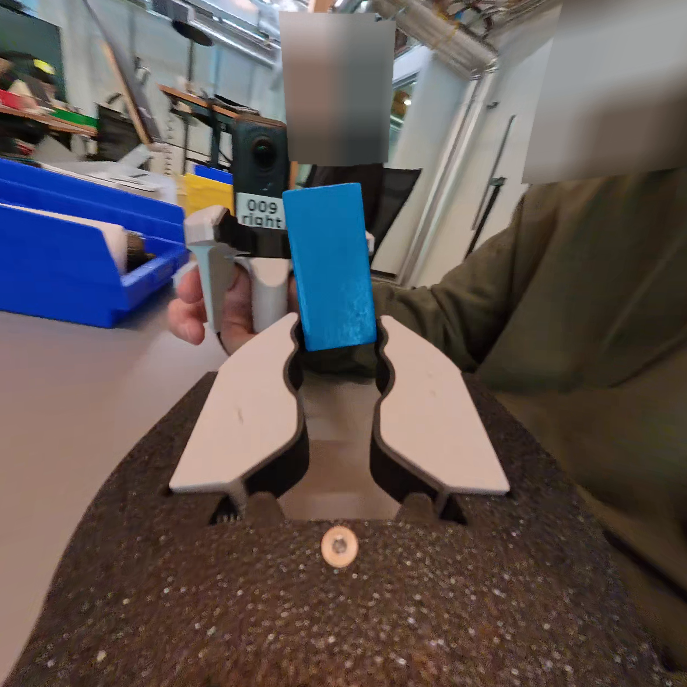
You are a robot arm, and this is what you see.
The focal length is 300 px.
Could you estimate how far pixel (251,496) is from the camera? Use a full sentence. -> Measured from the camera, pixel (251,496) is 6 centimetres away.
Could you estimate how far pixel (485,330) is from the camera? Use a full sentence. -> Measured from the camera, pixel (485,330) is 39 centimetres away.
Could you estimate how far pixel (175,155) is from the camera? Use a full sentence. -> Measured from the camera, pixel (175,155) is 404 centimetres away.
